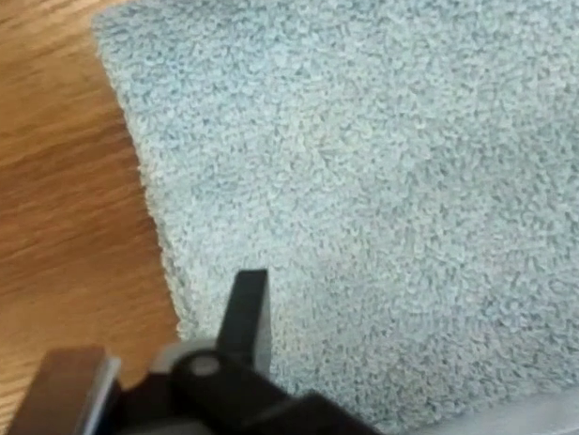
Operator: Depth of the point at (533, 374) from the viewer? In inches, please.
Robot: 8.3 in.
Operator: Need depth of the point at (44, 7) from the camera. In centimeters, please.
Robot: 21.9 cm.
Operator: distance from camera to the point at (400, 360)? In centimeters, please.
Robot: 21.6 cm.
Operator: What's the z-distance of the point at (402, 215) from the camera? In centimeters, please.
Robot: 20.8 cm.
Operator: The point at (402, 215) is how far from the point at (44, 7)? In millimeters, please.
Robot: 127 mm.
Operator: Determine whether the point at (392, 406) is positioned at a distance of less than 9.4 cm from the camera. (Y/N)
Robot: N.
